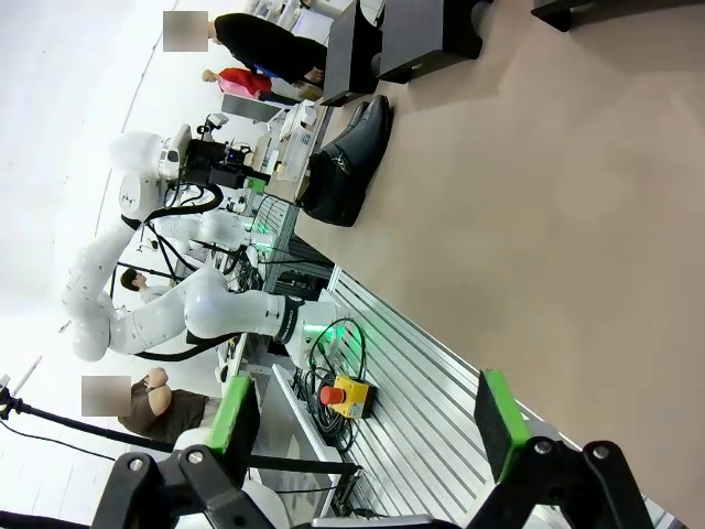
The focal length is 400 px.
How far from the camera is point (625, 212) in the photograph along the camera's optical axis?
26.9 centimetres

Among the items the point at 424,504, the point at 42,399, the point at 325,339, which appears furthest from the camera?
the point at 42,399

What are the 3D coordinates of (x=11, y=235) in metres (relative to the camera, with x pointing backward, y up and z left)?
(-3.727, 0.474, 4.362)

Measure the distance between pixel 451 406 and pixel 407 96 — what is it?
1.827 feet

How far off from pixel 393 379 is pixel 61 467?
263.6cm

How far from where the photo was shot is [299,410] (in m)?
1.011

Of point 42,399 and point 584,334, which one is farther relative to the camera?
point 42,399

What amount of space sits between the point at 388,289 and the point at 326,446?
0.488 m

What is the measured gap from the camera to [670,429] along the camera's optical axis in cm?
19.1

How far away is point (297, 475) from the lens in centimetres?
89.6

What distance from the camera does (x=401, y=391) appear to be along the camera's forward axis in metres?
0.720

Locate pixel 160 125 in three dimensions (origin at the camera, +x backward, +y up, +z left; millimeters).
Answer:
(-4366, 1845, 2419)

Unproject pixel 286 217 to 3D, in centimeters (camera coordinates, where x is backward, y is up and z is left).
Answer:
(-206.5, 28.8, 34.9)

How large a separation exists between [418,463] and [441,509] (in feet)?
0.325

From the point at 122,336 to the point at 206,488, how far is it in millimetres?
947

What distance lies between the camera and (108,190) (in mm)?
4207

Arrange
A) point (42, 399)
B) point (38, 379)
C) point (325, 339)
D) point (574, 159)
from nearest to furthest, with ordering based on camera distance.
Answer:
point (574, 159)
point (325, 339)
point (42, 399)
point (38, 379)

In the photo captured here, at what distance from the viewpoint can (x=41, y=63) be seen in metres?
3.451

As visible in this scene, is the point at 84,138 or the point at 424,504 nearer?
the point at 424,504

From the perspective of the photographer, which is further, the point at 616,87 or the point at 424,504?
the point at 424,504

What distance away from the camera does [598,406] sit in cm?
25.2

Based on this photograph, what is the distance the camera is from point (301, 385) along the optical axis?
1.111 meters

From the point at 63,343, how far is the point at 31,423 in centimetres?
143.9
